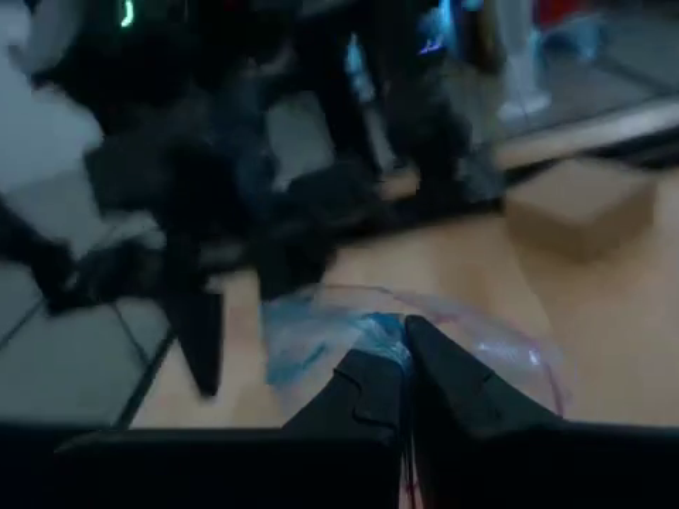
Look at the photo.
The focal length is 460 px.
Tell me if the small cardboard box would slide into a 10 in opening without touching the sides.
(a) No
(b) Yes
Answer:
b
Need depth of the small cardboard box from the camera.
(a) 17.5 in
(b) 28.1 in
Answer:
a
